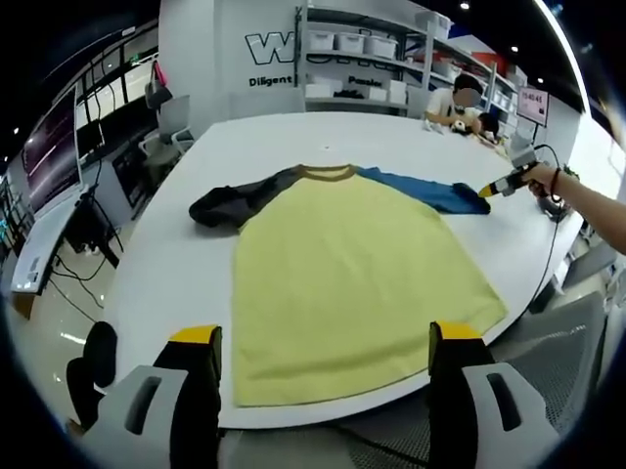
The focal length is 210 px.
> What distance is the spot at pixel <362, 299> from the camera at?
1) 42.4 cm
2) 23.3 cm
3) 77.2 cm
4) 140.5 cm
2
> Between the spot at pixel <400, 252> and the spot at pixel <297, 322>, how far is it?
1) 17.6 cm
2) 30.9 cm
1
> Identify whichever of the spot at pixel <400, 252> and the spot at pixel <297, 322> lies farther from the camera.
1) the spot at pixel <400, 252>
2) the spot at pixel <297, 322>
1
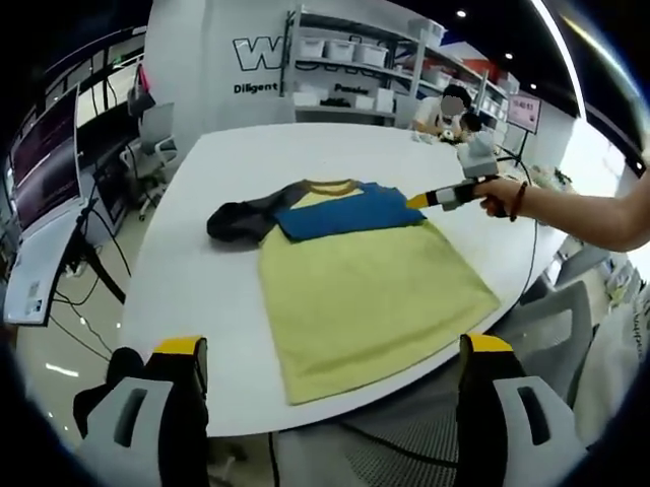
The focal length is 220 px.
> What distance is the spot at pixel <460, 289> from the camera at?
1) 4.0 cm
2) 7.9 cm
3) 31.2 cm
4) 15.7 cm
3
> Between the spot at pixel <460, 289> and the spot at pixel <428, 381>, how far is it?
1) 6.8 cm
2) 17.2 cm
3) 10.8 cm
2
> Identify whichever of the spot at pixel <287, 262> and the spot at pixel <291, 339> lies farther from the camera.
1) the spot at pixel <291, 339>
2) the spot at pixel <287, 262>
2
